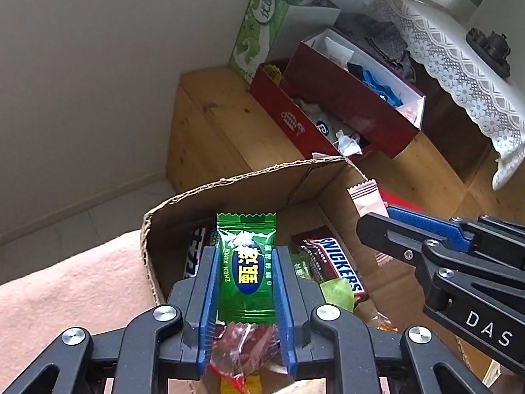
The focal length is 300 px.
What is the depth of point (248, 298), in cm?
11.4
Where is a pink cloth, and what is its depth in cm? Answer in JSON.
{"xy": [99, 284], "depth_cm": 18.6}
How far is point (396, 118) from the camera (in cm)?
54.6
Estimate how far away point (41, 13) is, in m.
0.359
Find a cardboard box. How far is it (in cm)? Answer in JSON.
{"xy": [307, 195], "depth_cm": 25.6}
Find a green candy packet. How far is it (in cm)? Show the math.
Pixel: (245, 235)
Opposite edges: (246, 214), (246, 322)
Apparent span = 322 - 214 = 108 px
Physical span ≈ 4.5 cm
Depth = focal length × physical span / apparent span = 300 × 4.5 / 108 = 12.5 cm
